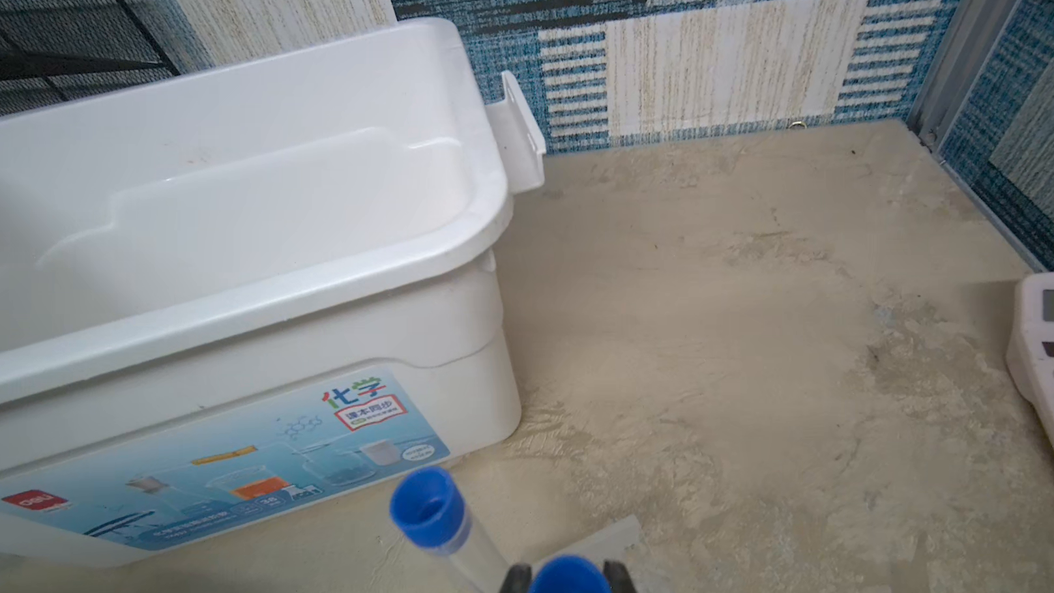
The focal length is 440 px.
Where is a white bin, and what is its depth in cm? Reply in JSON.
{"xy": [228, 313], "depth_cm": 14.0}
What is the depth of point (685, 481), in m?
0.267
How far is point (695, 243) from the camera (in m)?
0.389
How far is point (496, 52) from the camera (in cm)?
46.7
